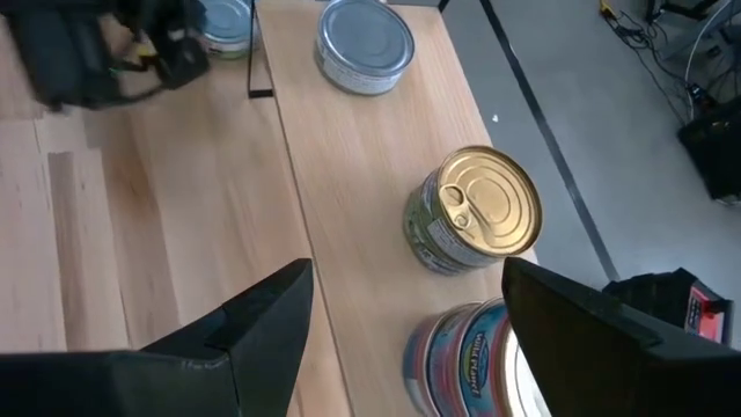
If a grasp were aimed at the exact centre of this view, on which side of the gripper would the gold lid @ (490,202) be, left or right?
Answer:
Right.
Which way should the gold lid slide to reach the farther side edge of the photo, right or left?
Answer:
Left.
